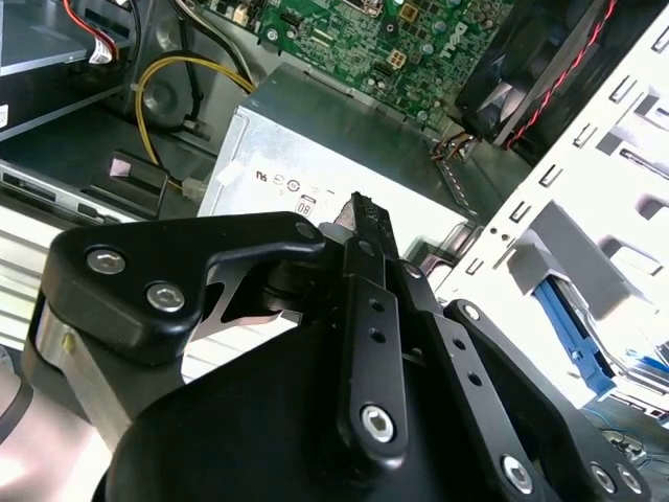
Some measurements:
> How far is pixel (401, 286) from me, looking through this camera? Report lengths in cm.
Pixel (401, 286) sits about 11.2 cm away.
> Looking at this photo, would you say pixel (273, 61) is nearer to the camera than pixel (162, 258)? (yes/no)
no
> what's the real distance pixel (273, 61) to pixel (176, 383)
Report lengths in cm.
I'd say 30.9 cm.
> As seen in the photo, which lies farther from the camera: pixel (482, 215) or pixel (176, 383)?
The more distant is pixel (482, 215).
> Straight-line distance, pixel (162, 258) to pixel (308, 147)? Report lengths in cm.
About 13.7 cm.
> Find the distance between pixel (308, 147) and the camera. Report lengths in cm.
About 20.6 cm.
